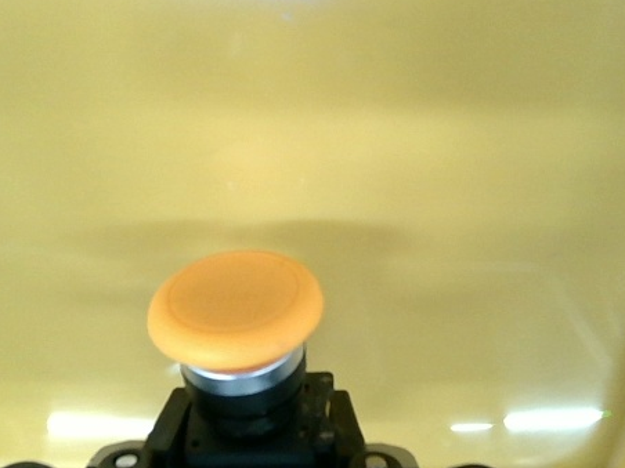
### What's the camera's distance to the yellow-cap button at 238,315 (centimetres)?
12.3 centimetres or so.

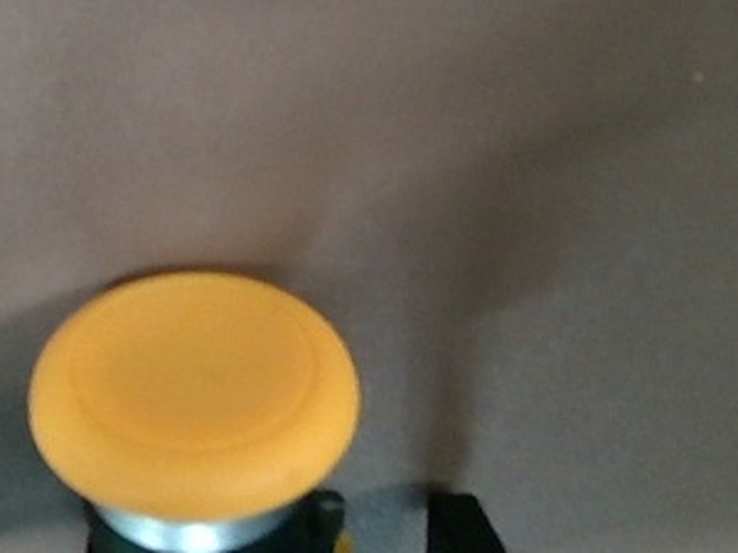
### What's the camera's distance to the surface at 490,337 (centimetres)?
13.7 centimetres or so.

